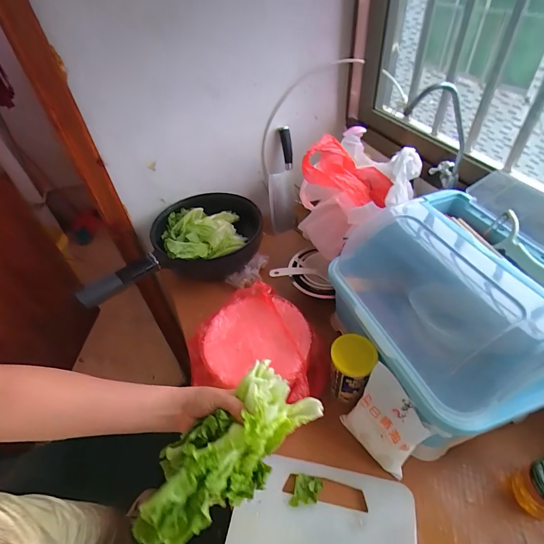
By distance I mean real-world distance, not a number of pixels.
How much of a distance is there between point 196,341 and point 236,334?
0.263 ft

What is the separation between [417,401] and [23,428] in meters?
0.486

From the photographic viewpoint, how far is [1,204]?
115.1cm

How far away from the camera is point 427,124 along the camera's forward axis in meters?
0.922

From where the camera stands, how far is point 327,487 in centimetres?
51.5

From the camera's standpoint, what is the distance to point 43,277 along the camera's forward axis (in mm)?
1267

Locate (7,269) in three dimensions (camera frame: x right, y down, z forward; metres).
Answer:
(-0.951, -0.010, 1.180)

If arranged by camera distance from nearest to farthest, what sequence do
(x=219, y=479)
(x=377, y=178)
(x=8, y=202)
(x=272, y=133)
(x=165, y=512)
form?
(x=165, y=512)
(x=219, y=479)
(x=377, y=178)
(x=272, y=133)
(x=8, y=202)

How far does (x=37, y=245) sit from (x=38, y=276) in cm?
11.8

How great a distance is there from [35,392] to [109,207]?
20.70 inches

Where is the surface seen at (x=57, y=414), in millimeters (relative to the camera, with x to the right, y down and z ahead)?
(-247, 164, 379)

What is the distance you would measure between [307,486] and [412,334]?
0.315 meters

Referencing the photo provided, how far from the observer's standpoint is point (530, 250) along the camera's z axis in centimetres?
49.0

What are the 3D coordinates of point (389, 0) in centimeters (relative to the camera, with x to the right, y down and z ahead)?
(22.0, -50.9, 61.7)

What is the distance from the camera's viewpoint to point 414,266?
0.609 m

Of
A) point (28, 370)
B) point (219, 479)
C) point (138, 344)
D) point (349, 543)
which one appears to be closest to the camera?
point (219, 479)

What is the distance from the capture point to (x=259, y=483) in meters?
0.380

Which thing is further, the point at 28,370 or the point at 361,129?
the point at 361,129

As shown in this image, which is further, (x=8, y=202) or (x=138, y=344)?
(x=138, y=344)

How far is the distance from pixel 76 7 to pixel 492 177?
816mm

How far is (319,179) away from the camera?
65.0cm

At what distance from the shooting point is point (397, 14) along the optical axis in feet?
2.297

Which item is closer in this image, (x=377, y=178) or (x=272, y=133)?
(x=377, y=178)
